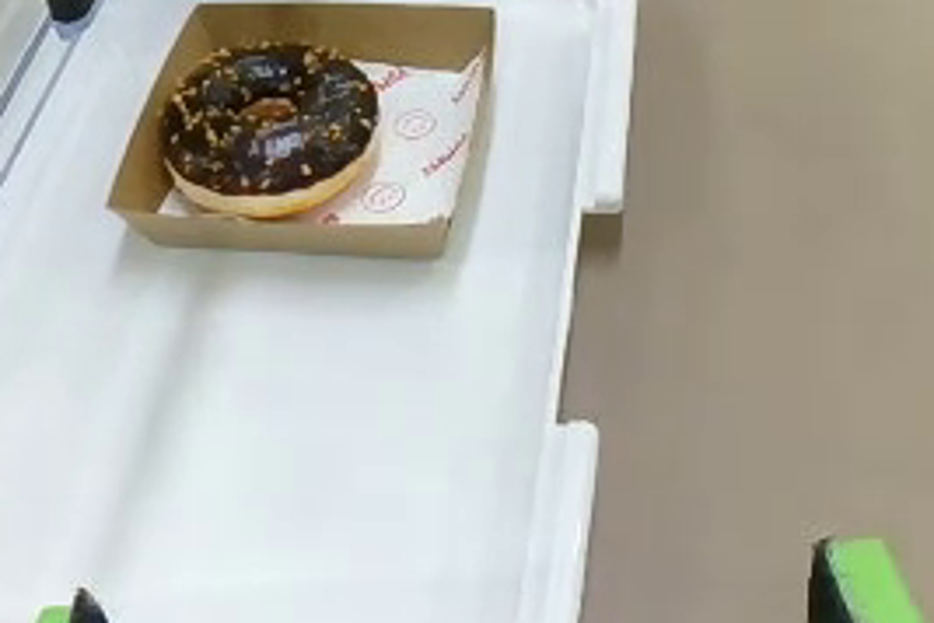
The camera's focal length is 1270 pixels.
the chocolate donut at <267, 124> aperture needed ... 3.6 in
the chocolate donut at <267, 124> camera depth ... 20.7 in
